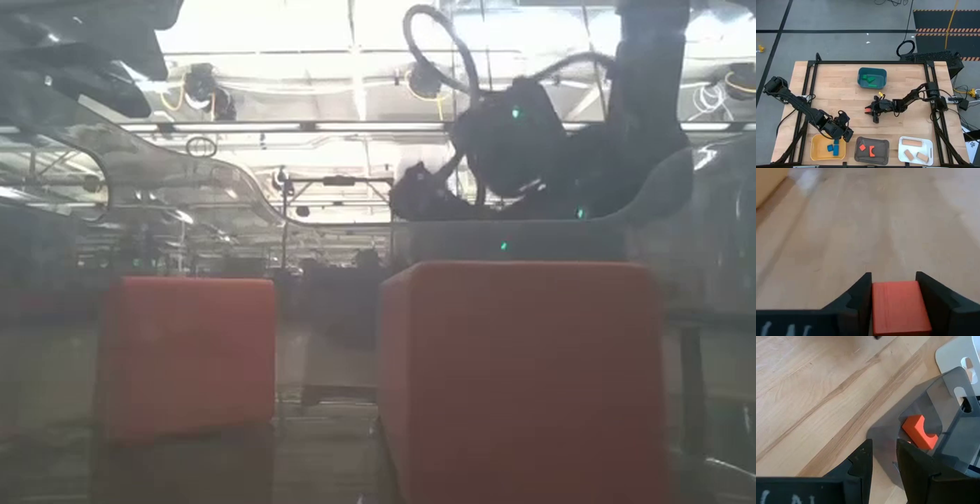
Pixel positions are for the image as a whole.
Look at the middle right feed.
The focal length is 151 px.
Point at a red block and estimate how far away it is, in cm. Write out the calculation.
Location: (899, 307)
Edges: (872, 309), (925, 307)
Span in the image = sqrt((925 - 872)^2 + (309 - 307)^2) = 53 px
Actual span ≈ 3.0 cm
Depth = focal length * actual span / span in the image = 151 * 3.0 / 53 = 8.5 cm
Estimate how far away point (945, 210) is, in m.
0.173
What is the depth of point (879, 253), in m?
0.134
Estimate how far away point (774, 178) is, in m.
0.236
